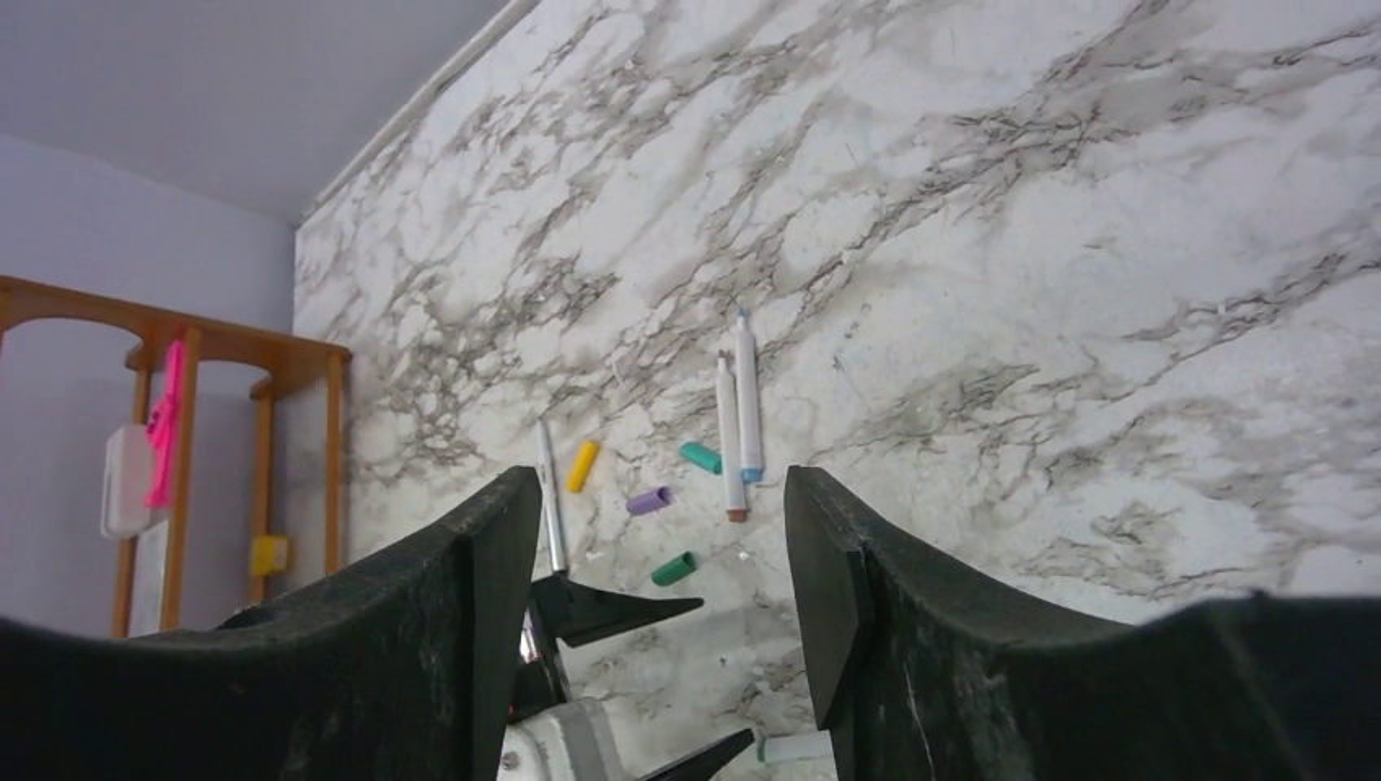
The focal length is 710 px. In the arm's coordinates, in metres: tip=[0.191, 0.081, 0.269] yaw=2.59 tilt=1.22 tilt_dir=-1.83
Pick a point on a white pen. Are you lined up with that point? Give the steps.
White pen: pixel (745, 362)
Going straight down, the gripper lands at: (1006, 527)
Gap right in the image ≈ -0.144 m
Gap up in the image ≈ 0.110 m
Image right, in the arm's axes = (cos(yaw), sin(yaw)) = (cos(2.59), sin(2.59)) = (-0.852, 0.524)
Image up, in the arm's axes = (-sin(yaw), cos(yaw)) = (-0.524, -0.852)
Move = gap right × image right + gap up × image up = -0.144 × (-0.852, 0.524) + 0.110 × (-0.524, -0.852) = (0.065, -0.169) m
Goal = tip + move = (0.191, 0.081) + (0.065, -0.169) = (0.256, -0.088) m
Distance to move = √(0.065² + (-0.169)²) = 0.181 m
Lined up (within 0.02 m)? 0.181 ≥ 0.02, so no
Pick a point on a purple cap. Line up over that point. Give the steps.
Purple cap: pixel (653, 500)
Going straight down, the gripper lands at: (1006, 527)
Gap right in the image ≈ -0.222 m
Gap up in the image ≈ 0.029 m
Image right, in the arm's axes = (cos(yaw), sin(yaw)) = (cos(2.59), sin(2.59)) = (-0.852, 0.524)
Image up, in the arm's axes = (-sin(yaw), cos(yaw)) = (-0.524, -0.852)
Move = gap right × image right + gap up × image up = -0.222 × (-0.852, 0.524) + 0.029 × (-0.524, -0.852) = (0.174, -0.141) m
Goal = tip + move = (0.191, 0.081) + (0.174, -0.141) = (0.365, -0.060) m
Distance to move = √(0.174² + (-0.141)²) = 0.224 m
Lined up already (within 0.02 m)? 0.224 ≥ 0.02, so no
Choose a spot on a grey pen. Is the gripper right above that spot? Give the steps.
Grey pen: pixel (544, 440)
Going straight down, the gripper lands at: (1006, 527)
Gap right in the image ≈ -0.340 m
Gap up in the image ≈ 0.085 m
Image right, in the arm's axes = (cos(yaw), sin(yaw)) = (cos(2.59), sin(2.59)) = (-0.852, 0.524)
Image up, in the arm's axes = (-sin(yaw), cos(yaw)) = (-0.524, -0.852)
Move = gap right × image right + gap up × image up = -0.340 × (-0.852, 0.524) + 0.085 × (-0.524, -0.852) = (0.245, -0.251) m
Goal = tip + move = (0.191, 0.081) + (0.245, -0.251) = (0.436, -0.170) m
Distance to move = √(0.245² + (-0.251)²) = 0.351 m
Lined up (within 0.02 m)? 0.351 ≥ 0.02, so no
